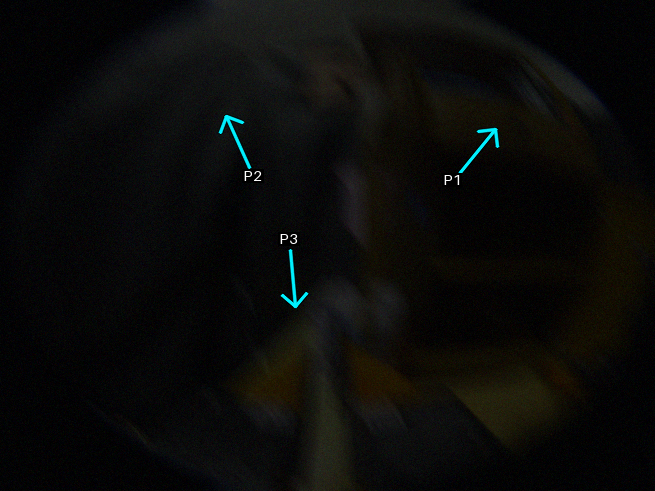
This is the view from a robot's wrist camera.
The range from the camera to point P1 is nine inches.
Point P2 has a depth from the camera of twenty inches.
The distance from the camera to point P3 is thirty inches.
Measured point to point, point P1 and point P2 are twenty-seven inches apart.
